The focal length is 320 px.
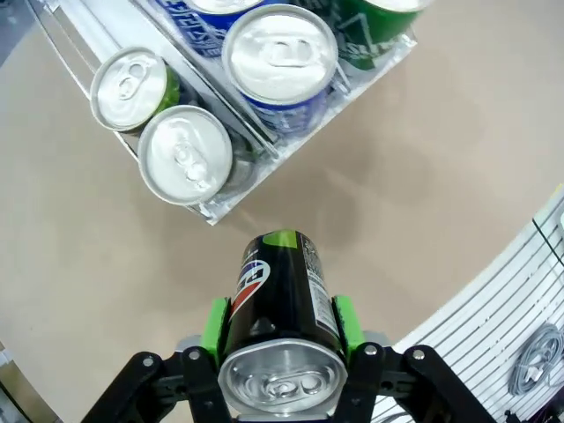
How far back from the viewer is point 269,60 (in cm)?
13.5

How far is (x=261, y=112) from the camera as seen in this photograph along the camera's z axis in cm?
17.4

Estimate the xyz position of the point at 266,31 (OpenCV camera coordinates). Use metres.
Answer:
(-0.008, -0.086, 0.133)

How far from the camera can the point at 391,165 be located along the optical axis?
0.28 meters

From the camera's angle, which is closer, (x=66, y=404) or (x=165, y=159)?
(x=165, y=159)

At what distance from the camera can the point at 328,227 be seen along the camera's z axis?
0.938 ft

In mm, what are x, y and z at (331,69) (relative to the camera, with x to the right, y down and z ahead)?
(22, -67, 136)

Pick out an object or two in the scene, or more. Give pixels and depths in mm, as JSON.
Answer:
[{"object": "black can", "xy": [279, 305], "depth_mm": 120}, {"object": "white dispenser", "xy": [263, 166], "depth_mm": 276}]

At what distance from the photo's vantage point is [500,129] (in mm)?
267

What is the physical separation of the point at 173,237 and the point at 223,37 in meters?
0.20

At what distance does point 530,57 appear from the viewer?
25.3cm

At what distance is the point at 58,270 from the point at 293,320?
1.098 ft

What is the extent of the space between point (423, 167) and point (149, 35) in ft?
0.99

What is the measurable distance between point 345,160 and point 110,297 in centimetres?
28.5

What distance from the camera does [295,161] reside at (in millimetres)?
281

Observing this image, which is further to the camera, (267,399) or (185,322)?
(185,322)

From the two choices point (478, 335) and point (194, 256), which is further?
point (478, 335)

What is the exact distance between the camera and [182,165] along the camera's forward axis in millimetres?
161
